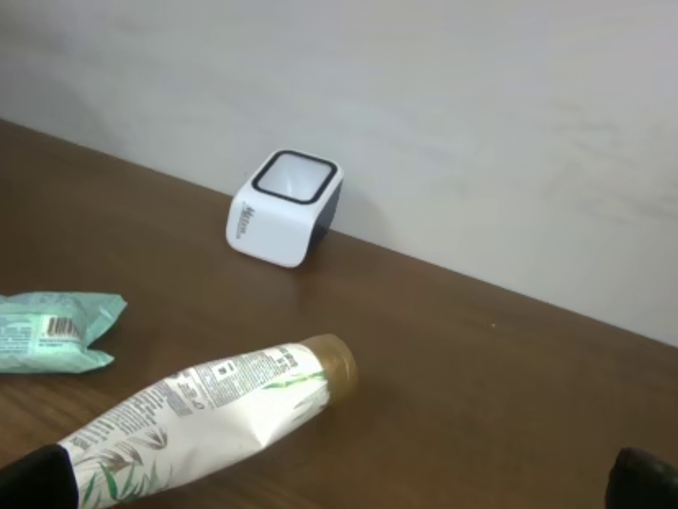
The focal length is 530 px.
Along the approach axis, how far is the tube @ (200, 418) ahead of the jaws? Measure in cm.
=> 16.2 cm forward.
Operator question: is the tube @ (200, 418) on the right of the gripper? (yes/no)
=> no
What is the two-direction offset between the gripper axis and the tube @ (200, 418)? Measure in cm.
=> 7.5 cm left / 11.9 cm down.
